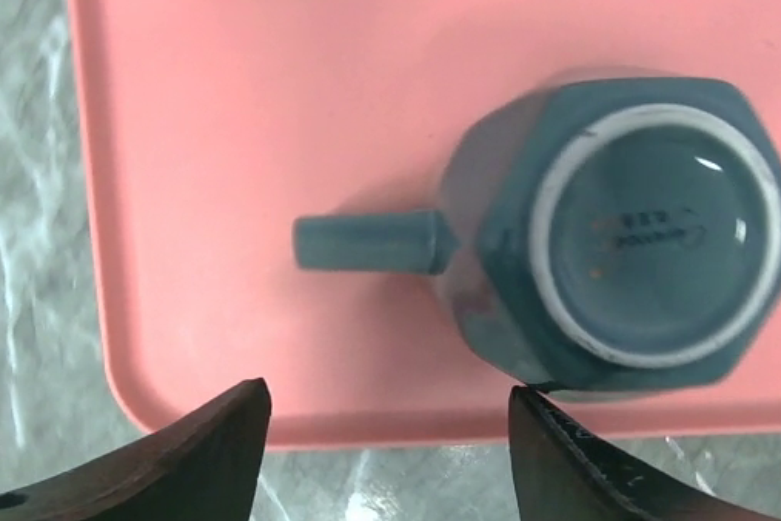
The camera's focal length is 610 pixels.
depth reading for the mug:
11.2 centimetres
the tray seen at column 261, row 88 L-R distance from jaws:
left by 4.7 centimetres
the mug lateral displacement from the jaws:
right by 4.3 centimetres
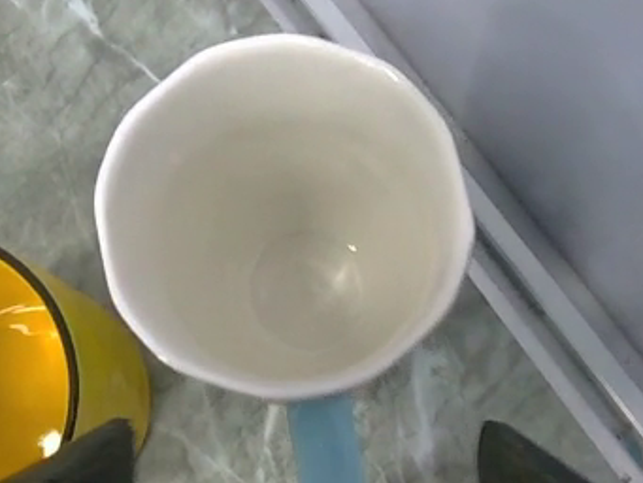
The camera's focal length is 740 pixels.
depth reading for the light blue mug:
27.3 centimetres
